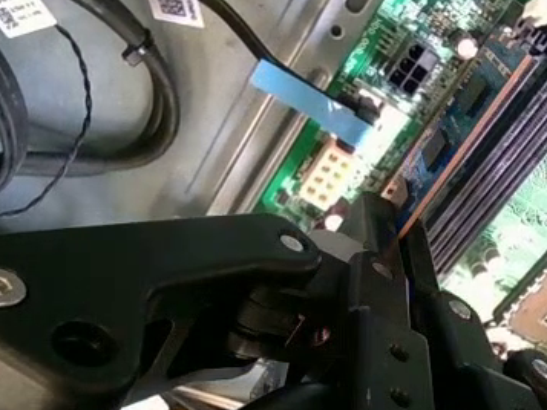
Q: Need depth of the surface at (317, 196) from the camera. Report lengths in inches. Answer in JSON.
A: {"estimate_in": 7.5}
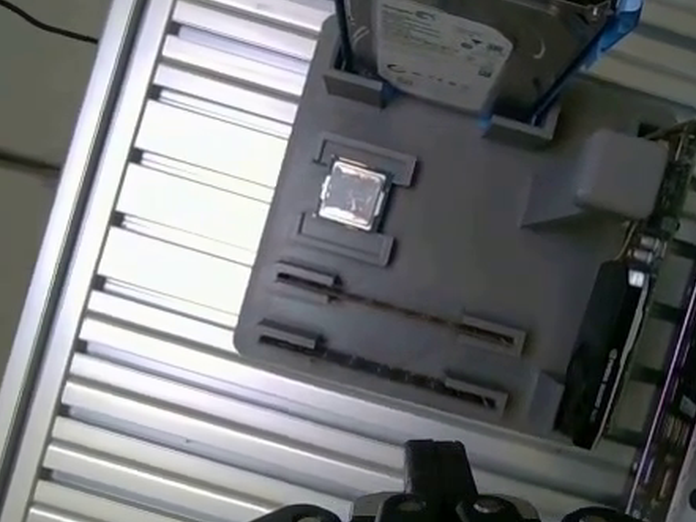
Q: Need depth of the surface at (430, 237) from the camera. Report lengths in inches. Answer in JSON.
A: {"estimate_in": 14.2}
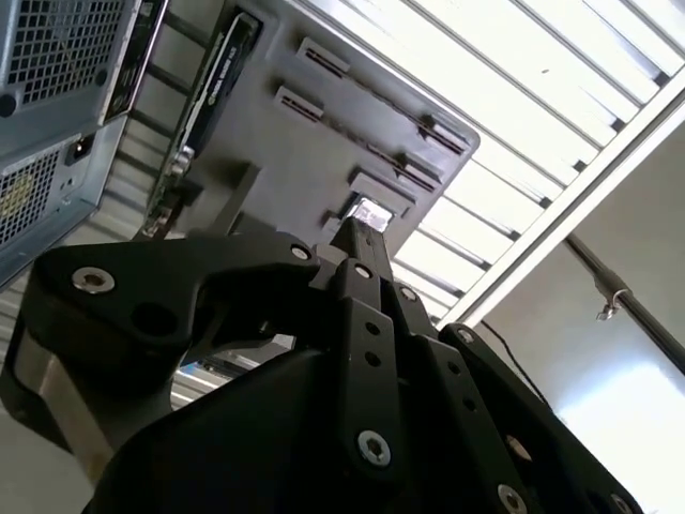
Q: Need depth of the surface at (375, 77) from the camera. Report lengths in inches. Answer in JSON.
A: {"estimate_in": 12.3}
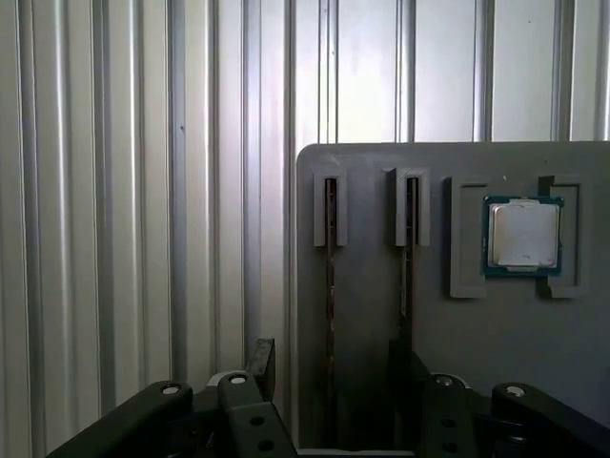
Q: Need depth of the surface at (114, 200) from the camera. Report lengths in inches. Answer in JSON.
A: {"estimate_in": 7.9}
